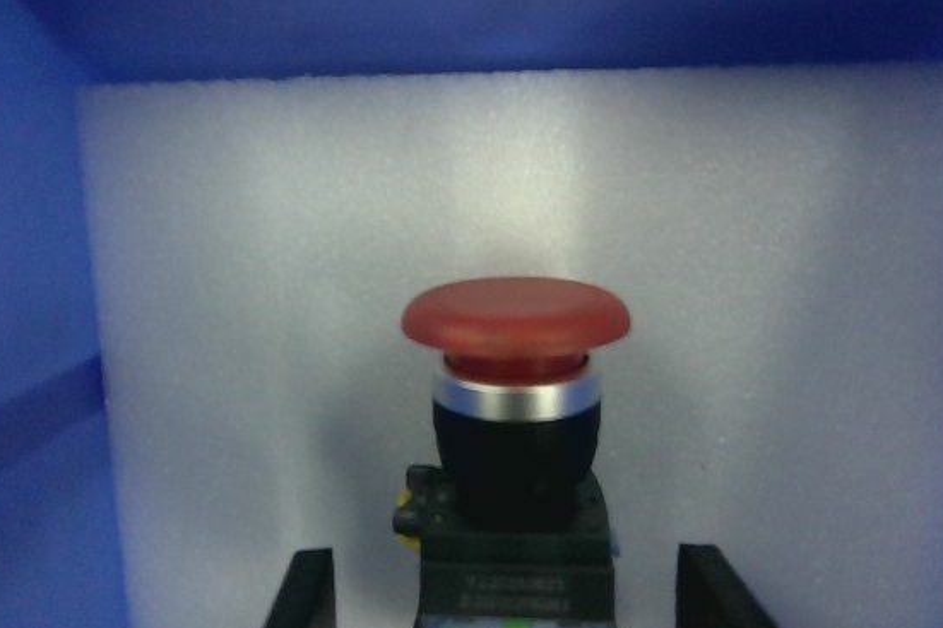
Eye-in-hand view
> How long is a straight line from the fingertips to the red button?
Around 6 cm, I'd say.
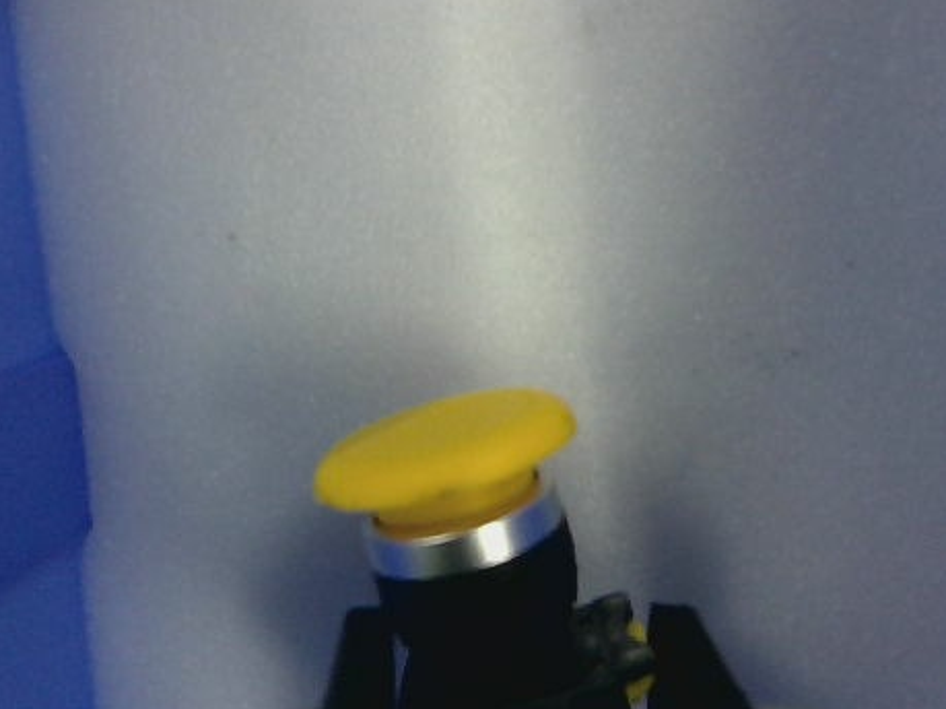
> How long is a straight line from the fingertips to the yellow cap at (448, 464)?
Around 5 cm, I'd say.
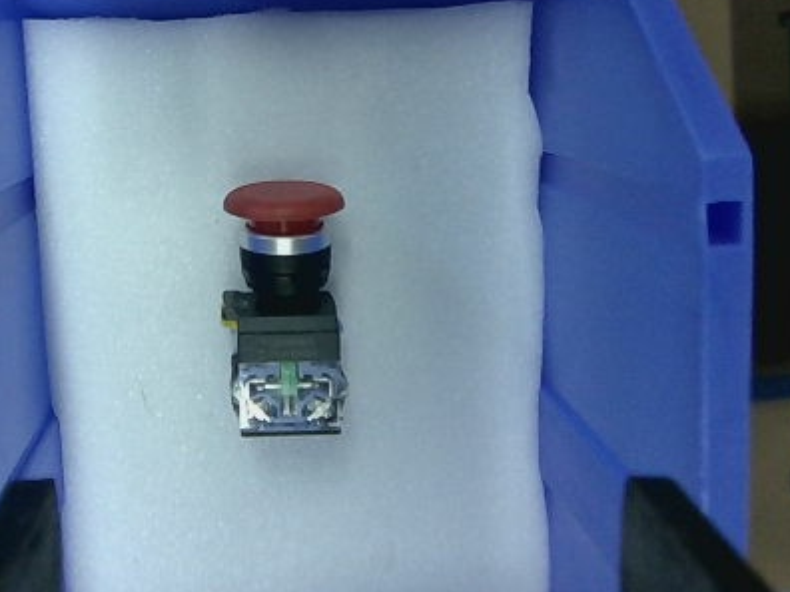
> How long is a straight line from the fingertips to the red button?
Around 13 cm, I'd say.
